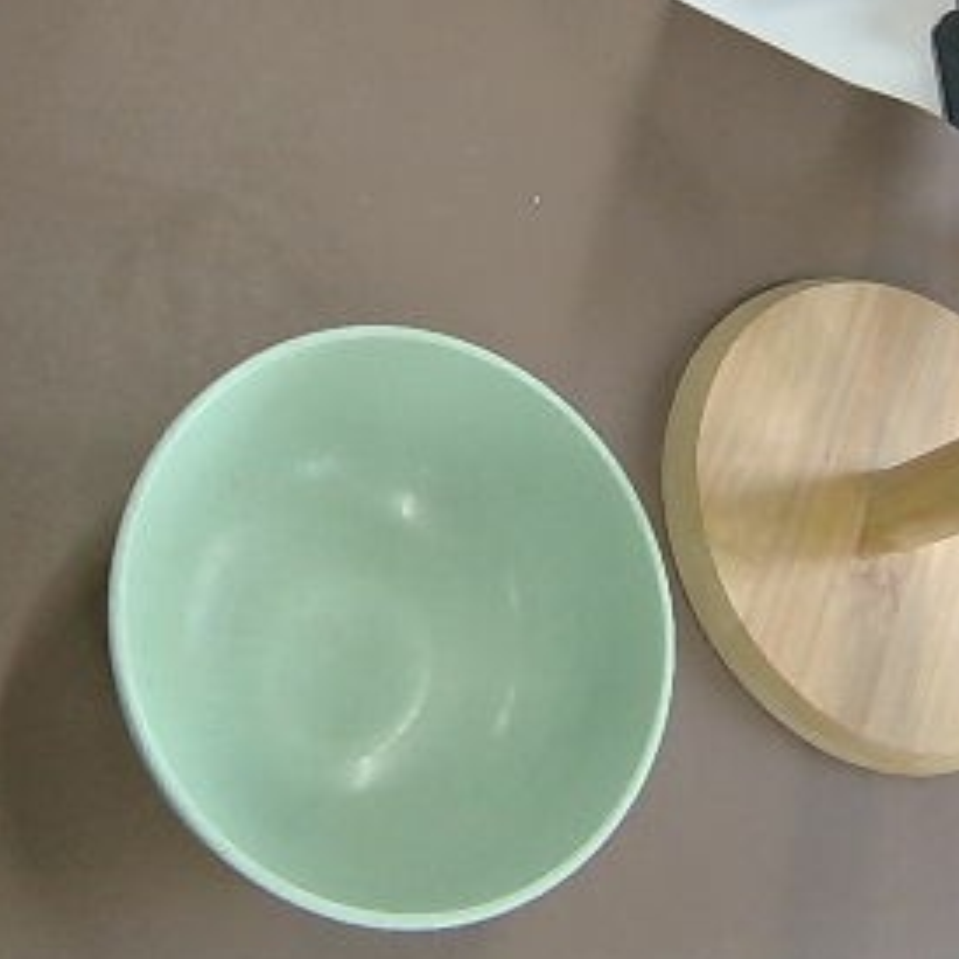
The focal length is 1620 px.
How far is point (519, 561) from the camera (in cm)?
40.5
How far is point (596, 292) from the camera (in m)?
0.482
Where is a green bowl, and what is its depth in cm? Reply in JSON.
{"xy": [393, 635], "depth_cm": 40.4}
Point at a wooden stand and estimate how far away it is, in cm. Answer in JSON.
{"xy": [873, 488], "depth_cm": 47.9}
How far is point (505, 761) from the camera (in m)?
0.387
